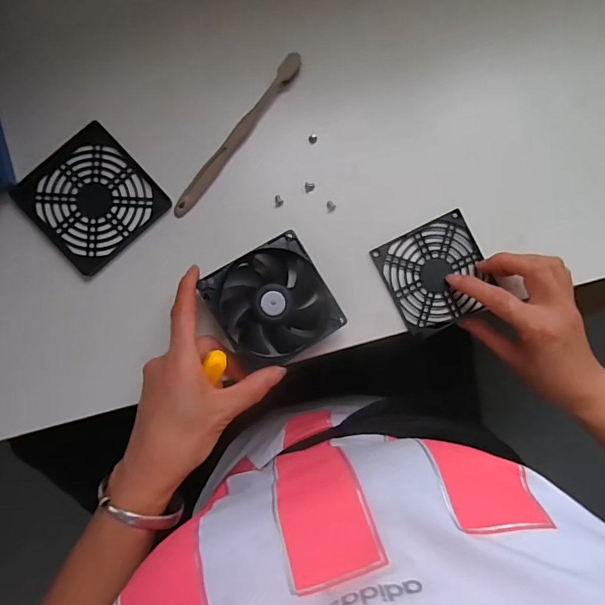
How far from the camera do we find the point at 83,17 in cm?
36.9

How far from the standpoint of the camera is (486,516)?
0.769 ft

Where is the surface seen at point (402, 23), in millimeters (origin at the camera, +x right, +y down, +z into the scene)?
(94, -262, 404)

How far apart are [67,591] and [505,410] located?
55.1 cm

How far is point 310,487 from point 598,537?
0.534 ft

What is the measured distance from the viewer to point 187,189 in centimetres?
37.4

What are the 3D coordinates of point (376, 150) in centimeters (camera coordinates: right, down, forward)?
(6.9, -14.1, 40.1)

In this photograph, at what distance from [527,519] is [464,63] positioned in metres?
0.399

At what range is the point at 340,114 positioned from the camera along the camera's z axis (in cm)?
39.3

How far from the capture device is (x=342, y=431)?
423 millimetres

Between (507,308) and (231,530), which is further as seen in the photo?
(507,308)

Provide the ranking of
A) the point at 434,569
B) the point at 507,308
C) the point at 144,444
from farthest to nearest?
the point at 507,308 → the point at 144,444 → the point at 434,569

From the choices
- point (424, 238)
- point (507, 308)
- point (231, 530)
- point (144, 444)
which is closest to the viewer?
point (231, 530)

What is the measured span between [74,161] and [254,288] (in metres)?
0.193

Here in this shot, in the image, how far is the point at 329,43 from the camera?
39.7cm

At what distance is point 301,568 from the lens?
0.236 m

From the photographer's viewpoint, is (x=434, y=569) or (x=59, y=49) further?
(x=59, y=49)

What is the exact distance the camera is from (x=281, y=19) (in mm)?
392

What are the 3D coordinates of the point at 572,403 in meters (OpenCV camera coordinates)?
(0.222, 0.083, 0.354)

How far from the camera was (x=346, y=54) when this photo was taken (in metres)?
0.395

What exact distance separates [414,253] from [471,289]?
0.058 meters

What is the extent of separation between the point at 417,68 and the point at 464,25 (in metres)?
0.065

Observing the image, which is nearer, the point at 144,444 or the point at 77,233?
the point at 144,444
